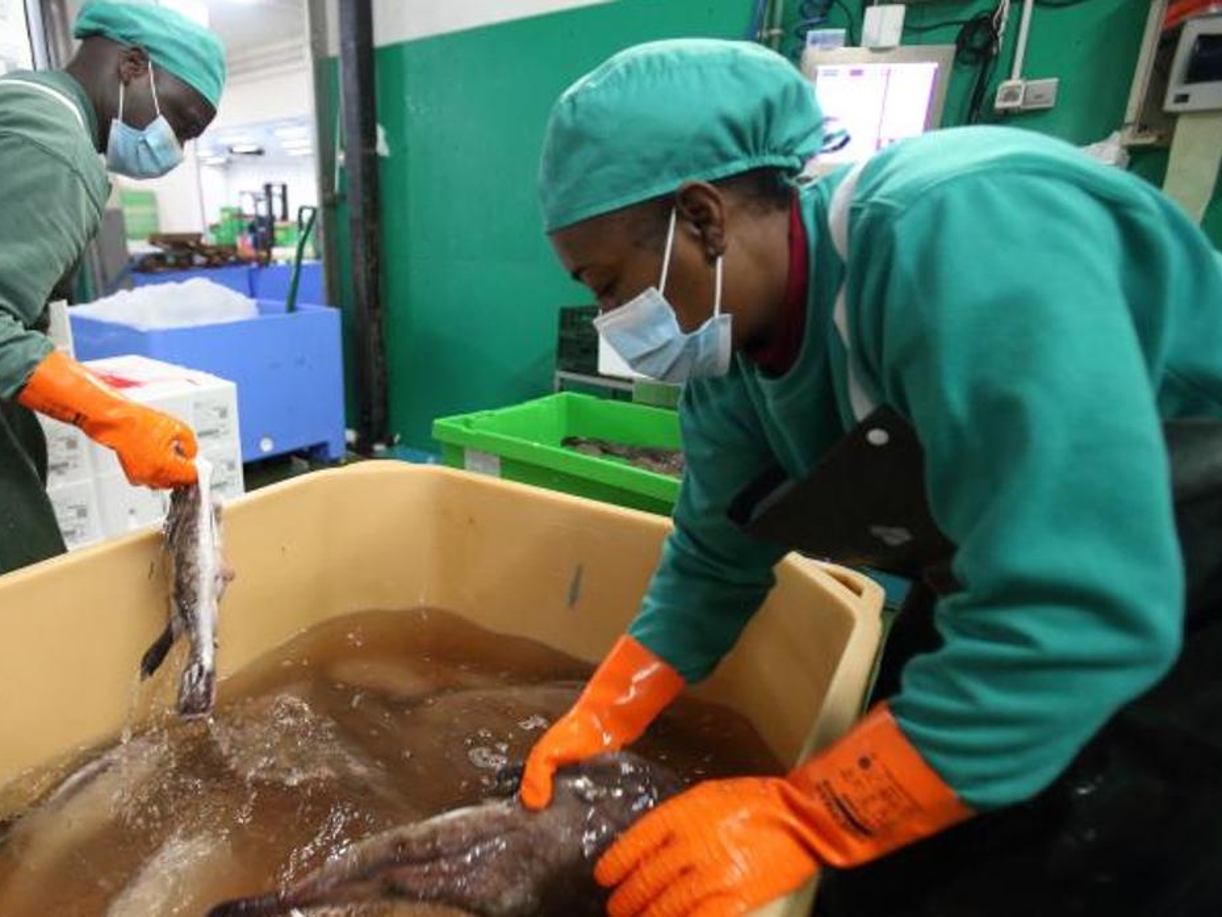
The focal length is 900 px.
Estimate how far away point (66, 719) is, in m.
1.076
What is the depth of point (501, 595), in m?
1.401
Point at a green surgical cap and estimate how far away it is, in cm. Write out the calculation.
Pixel: (672, 125)
Opposite edges: (538, 167), (810, 86)
Size in pixels = √((810 - 538)² + (167 - 86)²) = 284 px
Physical size ≈ 22.7 cm
Distance from the camera = focal length × physical size / size in pixels = 900 × 22.7 / 284 = 71.9 cm
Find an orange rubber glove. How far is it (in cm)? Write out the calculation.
Pixel: (778, 827)
Opposite edges: (602, 884), (934, 774)
Size in pixels = √((934 - 602)² + (884 - 774)²) = 350 px
Physical size ≈ 27.3 cm
Distance from the camera = focal length × physical size / size in pixels = 900 × 27.3 / 350 = 70.2 cm
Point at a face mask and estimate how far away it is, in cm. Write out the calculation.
Pixel: (664, 331)
Opposite edges: (615, 309), (729, 359)
Size in pixels = √((729 - 615)² + (359 - 309)²) = 124 px
Physical size ≈ 10.9 cm
Distance from the camera = focal length × physical size / size in pixels = 900 × 10.9 / 124 = 79.1 cm
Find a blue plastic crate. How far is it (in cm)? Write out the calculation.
Pixel: (259, 369)
Opposite edges: (72, 317), (344, 398)
Size in pixels = √((344 - 72)² + (398 - 317)²) = 284 px
Physical size ≈ 81.3 cm
Distance from the camera = focal length × physical size / size in pixels = 900 × 81.3 / 284 = 257.6 cm
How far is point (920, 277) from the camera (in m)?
0.615
